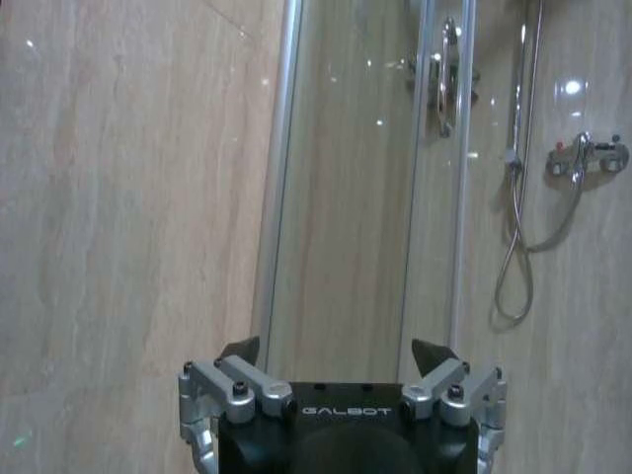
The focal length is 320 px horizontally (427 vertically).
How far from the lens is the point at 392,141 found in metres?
0.605

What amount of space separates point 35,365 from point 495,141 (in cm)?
141.2

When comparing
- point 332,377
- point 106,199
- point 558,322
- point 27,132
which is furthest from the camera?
point 558,322

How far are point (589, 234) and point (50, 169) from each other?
139.0cm

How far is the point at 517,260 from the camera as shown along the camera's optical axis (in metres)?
1.143

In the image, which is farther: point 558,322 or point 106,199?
point 558,322

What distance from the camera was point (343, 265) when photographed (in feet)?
2.115

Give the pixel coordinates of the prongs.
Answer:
(240,350)

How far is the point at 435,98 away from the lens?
558 millimetres

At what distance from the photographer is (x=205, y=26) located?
66.9 centimetres

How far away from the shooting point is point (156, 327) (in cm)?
61.4

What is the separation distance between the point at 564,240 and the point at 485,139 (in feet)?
1.295

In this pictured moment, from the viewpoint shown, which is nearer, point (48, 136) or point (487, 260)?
point (48, 136)

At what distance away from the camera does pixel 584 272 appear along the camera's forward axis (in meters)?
1.026

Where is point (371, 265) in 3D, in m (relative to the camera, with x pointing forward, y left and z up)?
(0.603, -0.094, -0.035)

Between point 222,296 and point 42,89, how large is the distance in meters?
0.406

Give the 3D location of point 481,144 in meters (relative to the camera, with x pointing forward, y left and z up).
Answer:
(1.277, -0.635, 0.284)

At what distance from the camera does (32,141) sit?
478 mm
